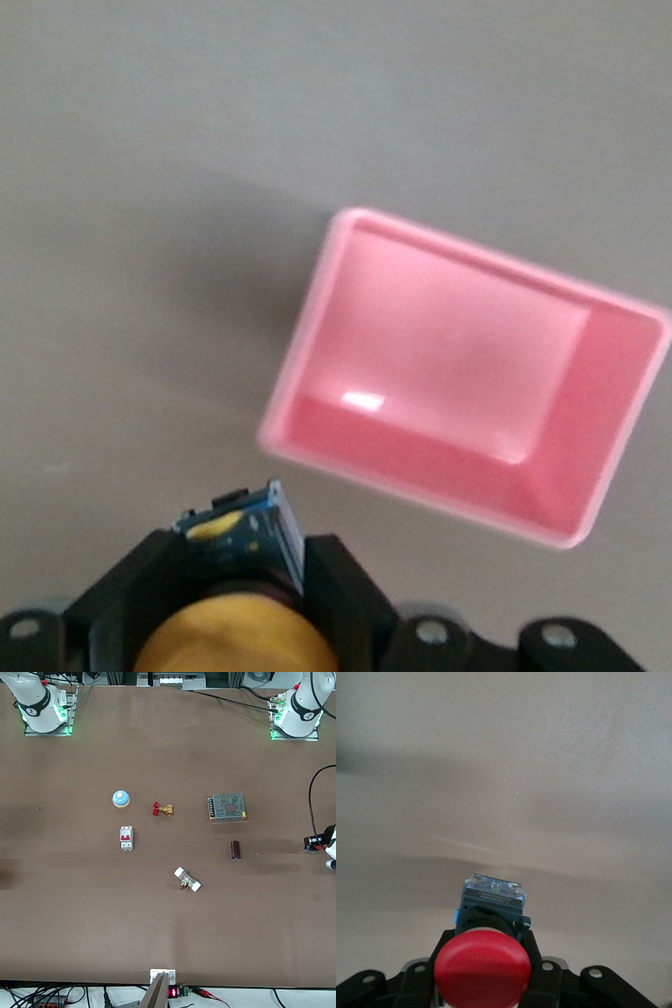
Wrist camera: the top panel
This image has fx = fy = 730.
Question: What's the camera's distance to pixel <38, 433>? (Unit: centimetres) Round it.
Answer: 38 centimetres.

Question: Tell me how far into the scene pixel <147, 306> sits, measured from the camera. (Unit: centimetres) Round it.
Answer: 37 centimetres.

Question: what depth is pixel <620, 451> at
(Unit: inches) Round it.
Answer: 12 inches.

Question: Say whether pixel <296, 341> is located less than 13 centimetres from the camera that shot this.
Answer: No.

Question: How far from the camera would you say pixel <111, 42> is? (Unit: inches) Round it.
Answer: 13 inches.

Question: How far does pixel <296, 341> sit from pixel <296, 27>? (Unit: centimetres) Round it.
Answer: 15 centimetres.

